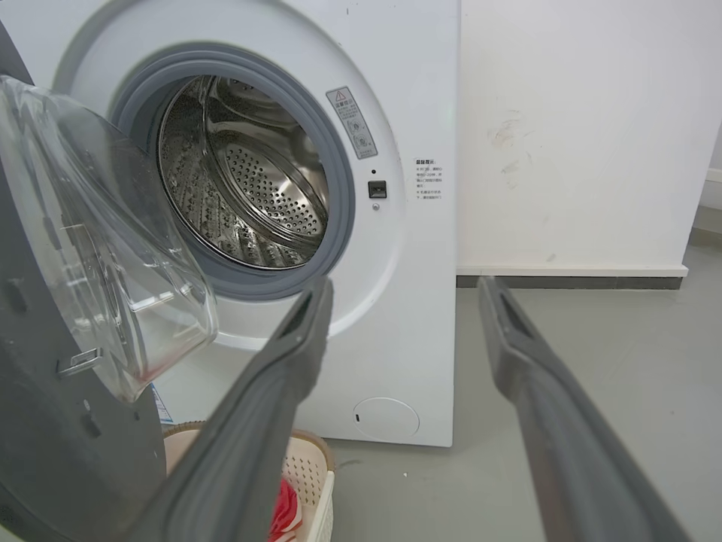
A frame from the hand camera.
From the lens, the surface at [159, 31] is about 43.6 centimetres away.
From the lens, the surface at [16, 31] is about 45.3 centimetres away.
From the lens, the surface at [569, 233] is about 100.2 centimetres away.
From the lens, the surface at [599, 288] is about 106.0 centimetres away.
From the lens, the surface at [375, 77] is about 39.0 centimetres away.
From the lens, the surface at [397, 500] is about 60.5 centimetres away.
